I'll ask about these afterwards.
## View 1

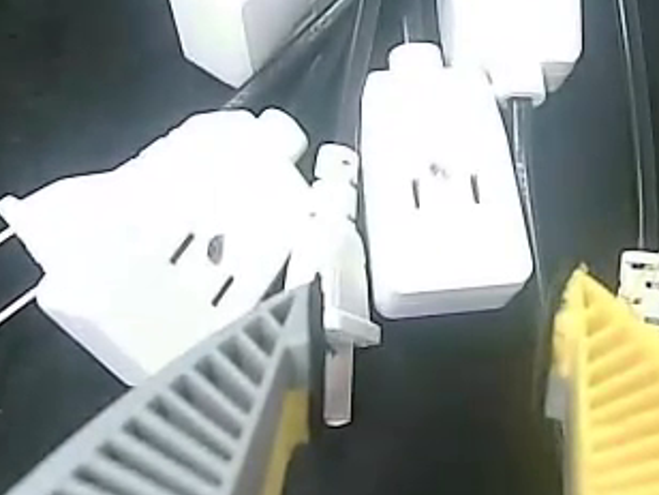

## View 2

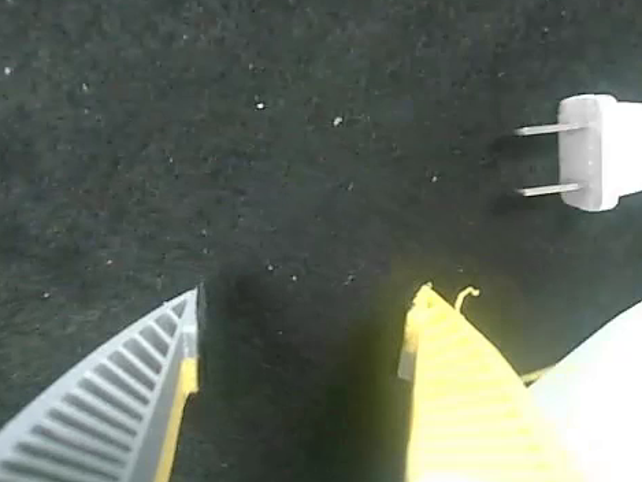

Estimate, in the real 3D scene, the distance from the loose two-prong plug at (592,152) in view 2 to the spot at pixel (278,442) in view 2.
9.3cm
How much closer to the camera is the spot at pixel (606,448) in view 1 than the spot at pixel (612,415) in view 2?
3.9cm
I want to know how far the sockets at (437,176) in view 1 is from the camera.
19.3cm
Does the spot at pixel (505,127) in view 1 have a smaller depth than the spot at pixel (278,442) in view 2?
Nope
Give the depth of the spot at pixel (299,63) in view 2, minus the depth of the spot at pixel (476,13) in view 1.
-8.1cm
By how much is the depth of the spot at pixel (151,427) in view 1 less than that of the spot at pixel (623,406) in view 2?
3.7cm
